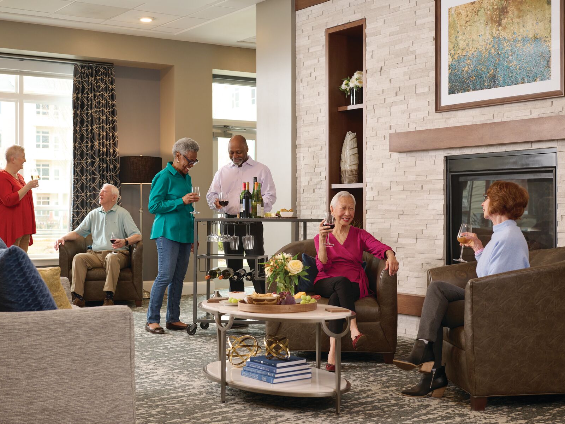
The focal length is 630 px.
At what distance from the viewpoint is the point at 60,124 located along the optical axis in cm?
765

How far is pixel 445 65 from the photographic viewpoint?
488 centimetres

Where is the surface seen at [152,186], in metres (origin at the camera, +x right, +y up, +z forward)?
(-1.06, 0.21, 5.11)

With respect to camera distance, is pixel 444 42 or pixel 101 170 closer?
pixel 444 42

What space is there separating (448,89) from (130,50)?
172 inches

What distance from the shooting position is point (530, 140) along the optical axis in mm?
4261

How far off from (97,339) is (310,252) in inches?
102

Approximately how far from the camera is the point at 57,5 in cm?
643

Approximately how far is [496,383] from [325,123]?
130 inches

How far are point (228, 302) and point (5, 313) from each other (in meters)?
1.56

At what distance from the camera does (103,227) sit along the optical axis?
6670 mm

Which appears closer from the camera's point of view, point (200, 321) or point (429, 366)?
point (429, 366)

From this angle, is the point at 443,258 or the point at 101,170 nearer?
the point at 443,258

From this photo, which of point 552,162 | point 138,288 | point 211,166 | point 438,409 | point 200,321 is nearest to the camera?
point 438,409

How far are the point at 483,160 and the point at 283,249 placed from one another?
1619 millimetres

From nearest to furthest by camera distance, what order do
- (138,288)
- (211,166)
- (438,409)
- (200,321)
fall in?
1. (438,409)
2. (200,321)
3. (138,288)
4. (211,166)

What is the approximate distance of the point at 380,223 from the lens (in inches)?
212

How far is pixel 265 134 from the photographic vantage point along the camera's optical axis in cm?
648

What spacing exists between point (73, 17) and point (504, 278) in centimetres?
565

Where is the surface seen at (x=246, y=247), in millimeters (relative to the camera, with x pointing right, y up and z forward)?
(-278, -272, 4876)

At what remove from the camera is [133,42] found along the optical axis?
770cm

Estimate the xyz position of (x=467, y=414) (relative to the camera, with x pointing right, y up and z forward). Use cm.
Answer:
(89, -98, 305)

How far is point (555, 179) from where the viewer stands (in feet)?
13.8
